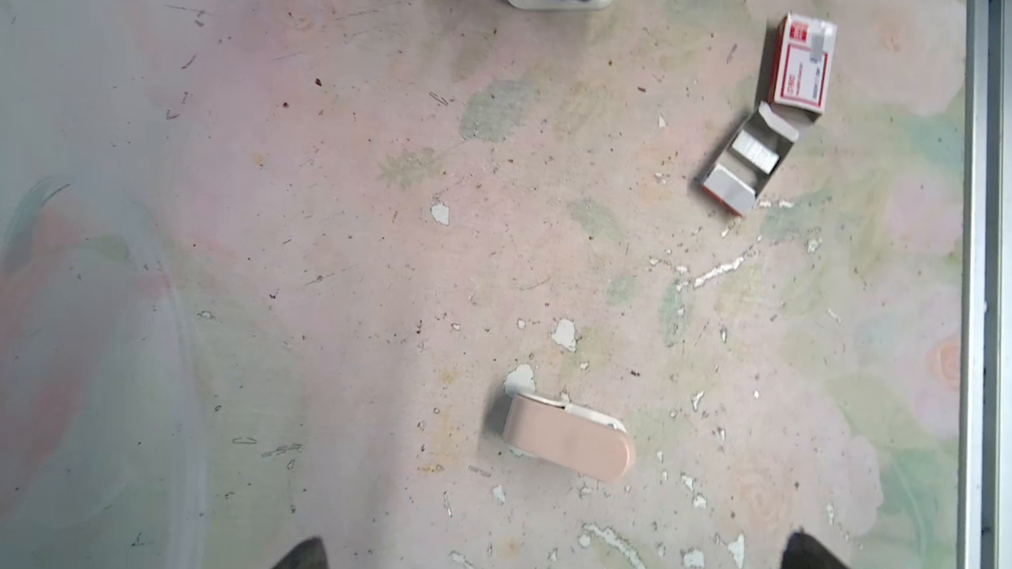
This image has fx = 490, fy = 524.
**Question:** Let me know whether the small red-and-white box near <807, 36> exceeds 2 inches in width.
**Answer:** no

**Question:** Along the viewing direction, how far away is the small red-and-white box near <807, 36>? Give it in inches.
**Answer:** It's roughly 11.4 inches from the lens.

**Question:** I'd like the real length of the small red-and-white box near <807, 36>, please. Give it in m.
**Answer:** 0.053 metres end to end.

